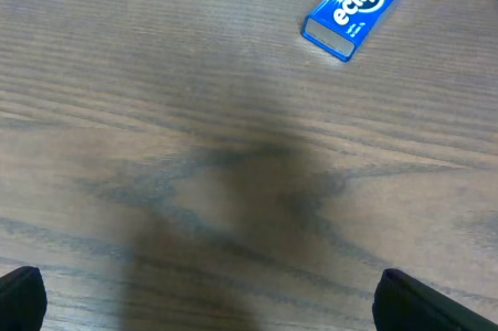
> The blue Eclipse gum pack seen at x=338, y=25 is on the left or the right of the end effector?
right
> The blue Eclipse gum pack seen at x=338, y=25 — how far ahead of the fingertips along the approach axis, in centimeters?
17.0
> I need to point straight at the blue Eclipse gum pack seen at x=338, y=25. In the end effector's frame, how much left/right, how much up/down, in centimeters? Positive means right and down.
8.3, -5.0
